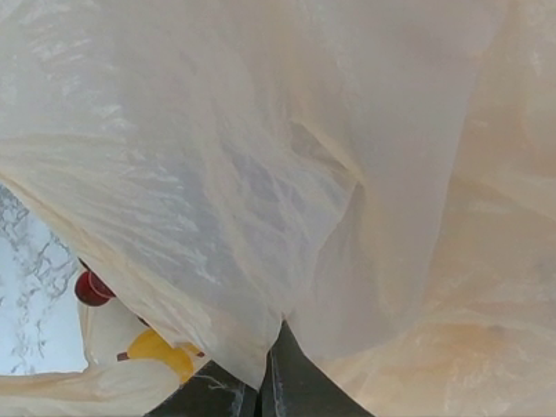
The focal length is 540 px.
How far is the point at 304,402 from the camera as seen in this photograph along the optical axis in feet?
0.271

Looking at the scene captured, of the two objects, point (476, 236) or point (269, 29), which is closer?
point (269, 29)

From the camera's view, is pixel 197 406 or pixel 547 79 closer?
pixel 197 406

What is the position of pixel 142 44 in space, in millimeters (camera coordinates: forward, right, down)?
(225, -56, -67)

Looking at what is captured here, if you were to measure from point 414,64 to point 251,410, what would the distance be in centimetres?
20.4

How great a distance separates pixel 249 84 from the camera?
0.765 feet

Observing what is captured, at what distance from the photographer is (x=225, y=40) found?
23.4cm

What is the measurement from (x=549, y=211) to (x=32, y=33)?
242 mm

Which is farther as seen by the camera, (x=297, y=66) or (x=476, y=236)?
(x=476, y=236)

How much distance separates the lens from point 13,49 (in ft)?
0.722

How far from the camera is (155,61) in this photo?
0.225m

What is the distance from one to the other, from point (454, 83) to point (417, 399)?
0.149 metres

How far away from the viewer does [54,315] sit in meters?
0.330

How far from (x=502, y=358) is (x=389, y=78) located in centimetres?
14.2

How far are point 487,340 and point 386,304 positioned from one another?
0.060 m

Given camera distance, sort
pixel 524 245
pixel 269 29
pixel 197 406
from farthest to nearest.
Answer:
pixel 524 245 > pixel 269 29 > pixel 197 406

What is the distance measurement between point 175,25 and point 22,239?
0.598ft

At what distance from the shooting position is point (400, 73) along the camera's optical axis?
0.247 metres

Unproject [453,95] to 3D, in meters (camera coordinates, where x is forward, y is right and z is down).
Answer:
(0.250, 0.080, -0.051)

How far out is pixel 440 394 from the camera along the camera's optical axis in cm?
25.5

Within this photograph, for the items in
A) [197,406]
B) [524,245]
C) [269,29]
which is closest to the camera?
[197,406]

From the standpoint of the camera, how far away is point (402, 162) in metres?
0.244

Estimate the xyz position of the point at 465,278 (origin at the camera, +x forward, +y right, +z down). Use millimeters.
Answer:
(257, 89, 33)
